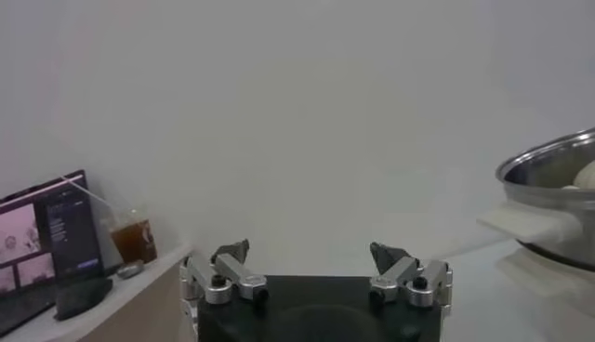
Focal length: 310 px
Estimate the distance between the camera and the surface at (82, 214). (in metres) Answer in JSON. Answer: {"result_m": 0.704}
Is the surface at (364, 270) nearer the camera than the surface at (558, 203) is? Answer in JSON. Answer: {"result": false}
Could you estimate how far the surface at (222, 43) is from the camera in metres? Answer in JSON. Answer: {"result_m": 0.668}
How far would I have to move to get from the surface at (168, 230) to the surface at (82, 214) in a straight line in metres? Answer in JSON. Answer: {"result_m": 0.197}
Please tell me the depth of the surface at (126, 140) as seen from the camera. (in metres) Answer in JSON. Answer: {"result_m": 0.716}
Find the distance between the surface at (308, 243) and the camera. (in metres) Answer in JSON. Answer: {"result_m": 0.703}
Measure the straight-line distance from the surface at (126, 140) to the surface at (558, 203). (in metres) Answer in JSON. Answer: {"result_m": 0.784}
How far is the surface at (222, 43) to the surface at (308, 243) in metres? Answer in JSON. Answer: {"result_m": 0.484}
